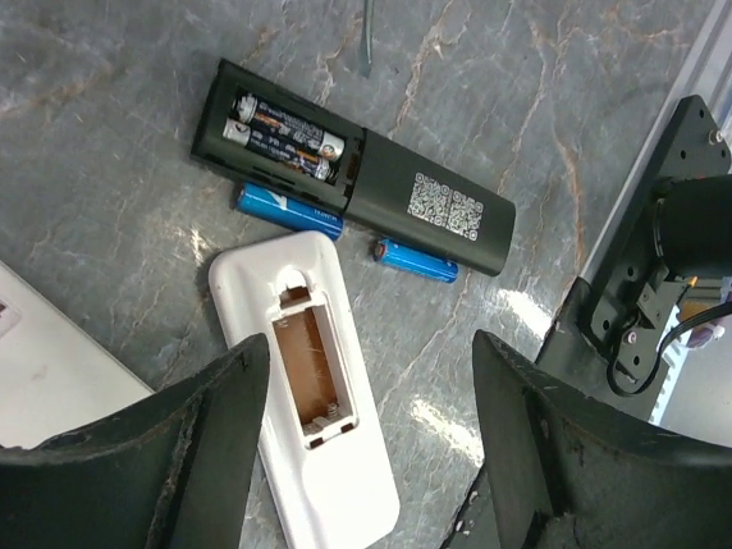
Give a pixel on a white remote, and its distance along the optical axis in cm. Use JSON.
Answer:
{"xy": [307, 410], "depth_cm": 19.1}

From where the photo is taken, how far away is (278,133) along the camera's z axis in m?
0.190

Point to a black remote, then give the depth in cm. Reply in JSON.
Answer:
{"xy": [356, 179], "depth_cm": 20.4}

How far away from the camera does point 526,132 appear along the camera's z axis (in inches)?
10.75

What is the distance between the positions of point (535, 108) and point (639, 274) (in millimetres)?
124

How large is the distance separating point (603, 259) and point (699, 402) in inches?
6.19

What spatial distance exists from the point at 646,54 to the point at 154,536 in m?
0.387

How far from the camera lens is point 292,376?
187 millimetres

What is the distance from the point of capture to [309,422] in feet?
0.625

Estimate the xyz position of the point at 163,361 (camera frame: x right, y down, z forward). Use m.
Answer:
(-0.073, 0.031, 0.180)

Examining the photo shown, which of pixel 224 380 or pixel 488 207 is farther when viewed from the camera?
pixel 488 207

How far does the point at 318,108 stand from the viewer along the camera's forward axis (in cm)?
20.0

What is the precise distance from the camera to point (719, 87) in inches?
14.97

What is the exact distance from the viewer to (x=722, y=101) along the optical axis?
0.383m

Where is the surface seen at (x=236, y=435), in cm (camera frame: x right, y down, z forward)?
(-3.0, 3.7, 11.6)

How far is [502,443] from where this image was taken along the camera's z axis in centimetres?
11.3

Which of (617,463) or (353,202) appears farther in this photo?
(353,202)

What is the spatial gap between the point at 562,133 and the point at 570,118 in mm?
12

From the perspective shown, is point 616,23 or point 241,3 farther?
point 616,23
